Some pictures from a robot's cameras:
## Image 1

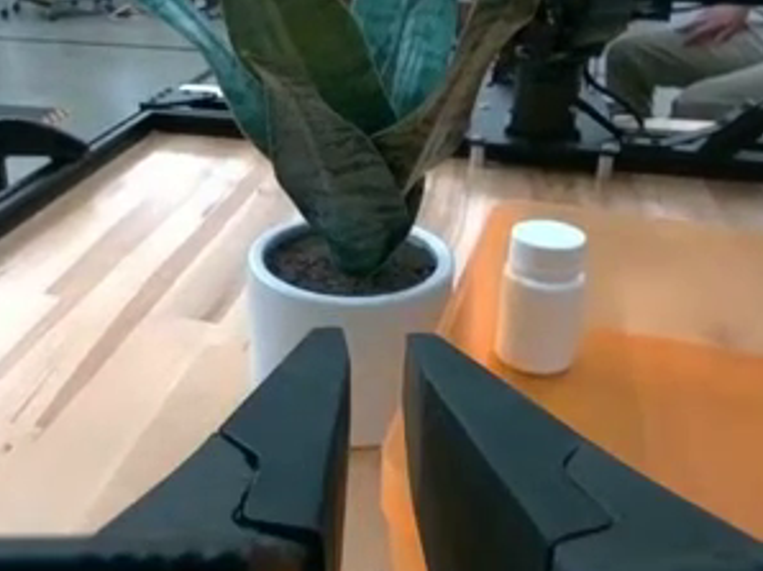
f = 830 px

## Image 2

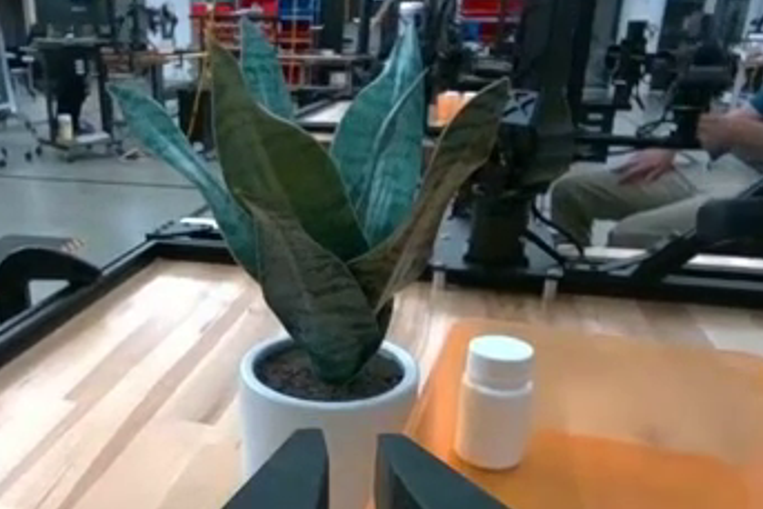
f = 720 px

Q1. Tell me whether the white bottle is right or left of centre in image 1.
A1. Right

